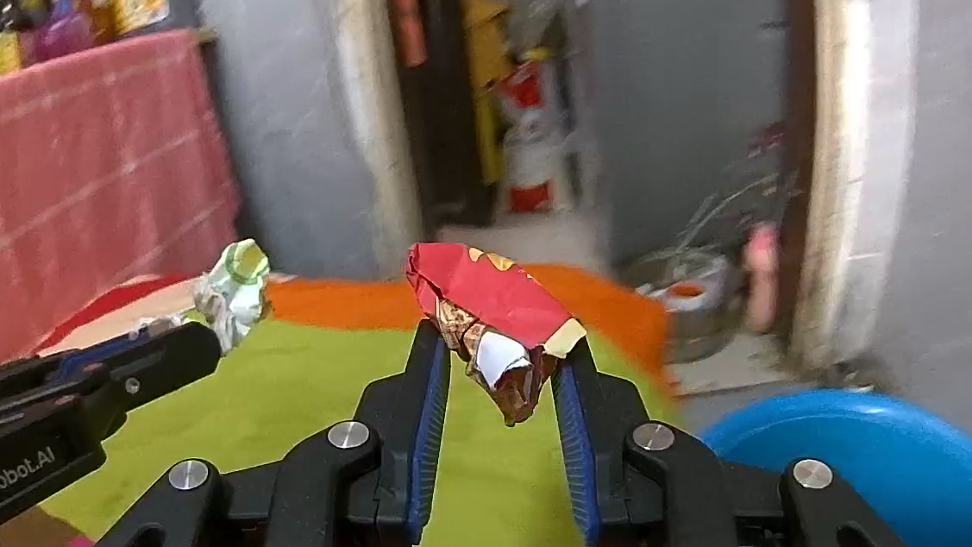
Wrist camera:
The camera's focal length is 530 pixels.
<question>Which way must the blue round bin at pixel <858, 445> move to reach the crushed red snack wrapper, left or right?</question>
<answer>Left</answer>
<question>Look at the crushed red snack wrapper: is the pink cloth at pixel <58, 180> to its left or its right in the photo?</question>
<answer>Left</answer>
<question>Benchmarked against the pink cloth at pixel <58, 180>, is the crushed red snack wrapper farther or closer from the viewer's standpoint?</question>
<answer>Closer</answer>
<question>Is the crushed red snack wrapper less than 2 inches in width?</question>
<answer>Yes</answer>
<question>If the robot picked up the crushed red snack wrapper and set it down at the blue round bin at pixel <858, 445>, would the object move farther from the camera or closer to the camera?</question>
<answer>Farther</answer>
